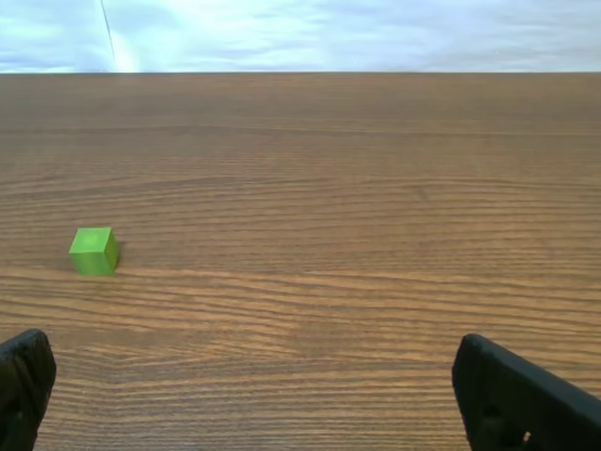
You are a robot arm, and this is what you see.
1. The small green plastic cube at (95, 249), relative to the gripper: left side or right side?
left
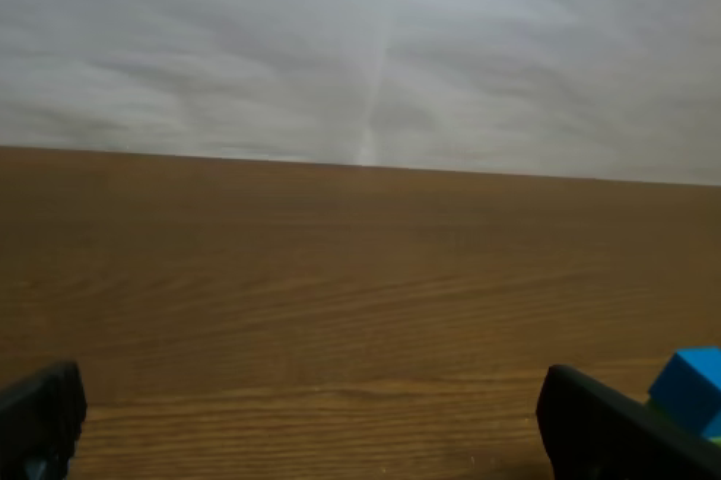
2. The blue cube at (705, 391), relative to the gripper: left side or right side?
right
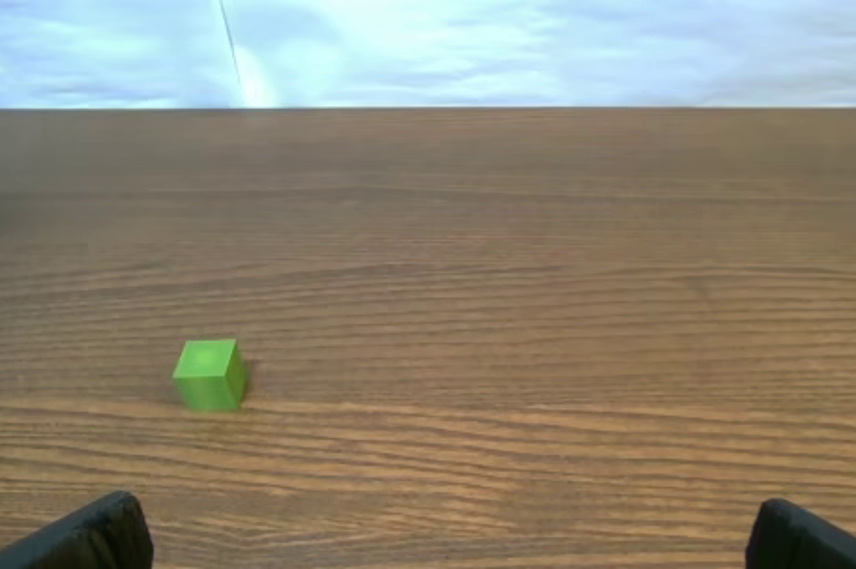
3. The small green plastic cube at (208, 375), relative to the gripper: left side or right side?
left
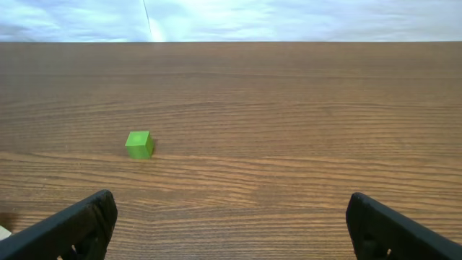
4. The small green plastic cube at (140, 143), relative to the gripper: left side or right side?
left
